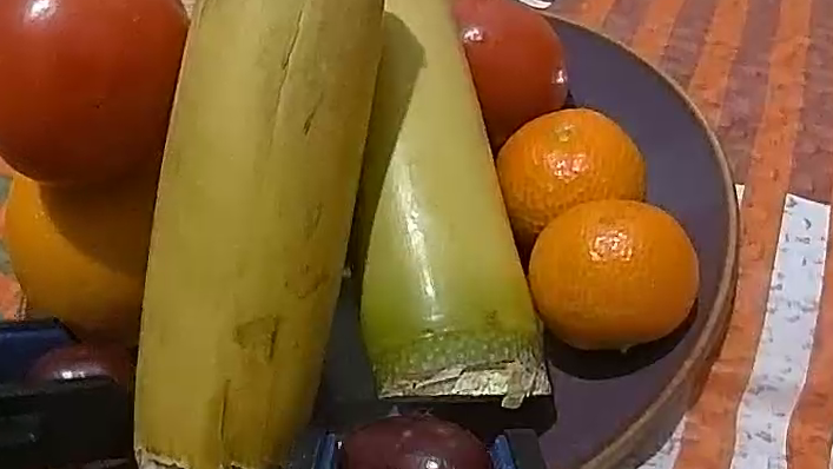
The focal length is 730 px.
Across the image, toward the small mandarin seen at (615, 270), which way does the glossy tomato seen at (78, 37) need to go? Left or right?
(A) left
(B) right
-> B
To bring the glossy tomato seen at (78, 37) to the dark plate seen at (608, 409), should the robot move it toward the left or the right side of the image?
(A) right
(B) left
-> A
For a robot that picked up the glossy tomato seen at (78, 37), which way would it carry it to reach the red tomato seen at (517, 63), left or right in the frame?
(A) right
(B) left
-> A
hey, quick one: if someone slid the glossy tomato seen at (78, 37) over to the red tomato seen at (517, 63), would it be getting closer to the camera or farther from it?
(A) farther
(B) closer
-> A
